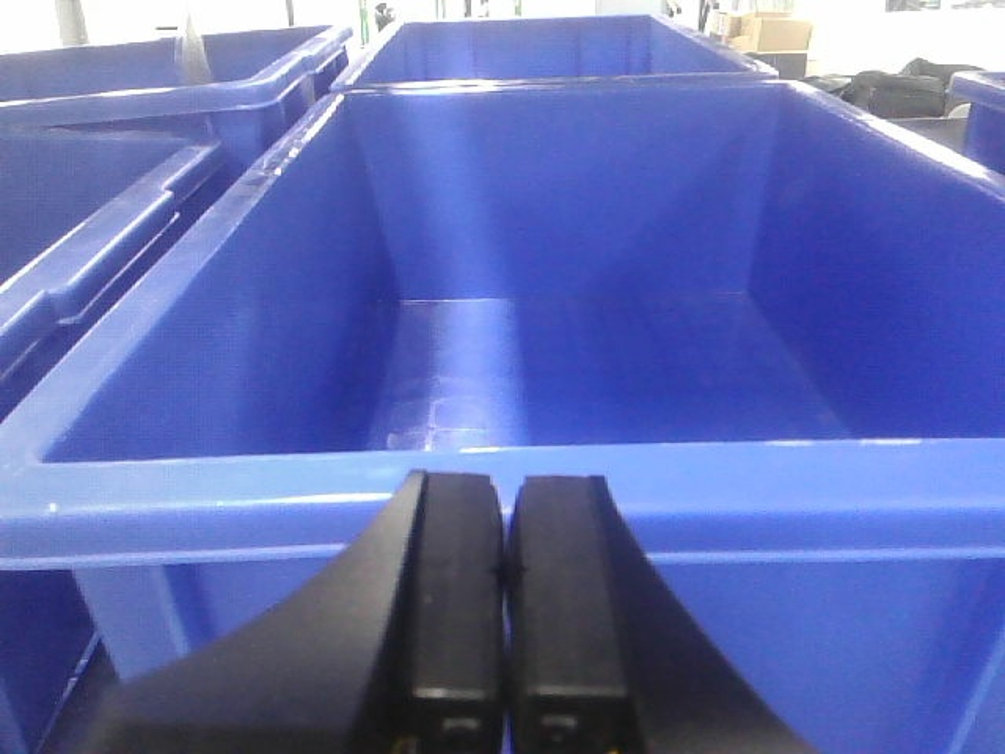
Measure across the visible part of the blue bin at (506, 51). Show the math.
Actual span ≈ 34.2 cm
Endpoints: (360, 56), (725, 45)
Span in pixels = √((725 − 360)² + (56 − 45)²) = 365 px
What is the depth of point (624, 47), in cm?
99.7
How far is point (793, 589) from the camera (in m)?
0.177
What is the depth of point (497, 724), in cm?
7.8
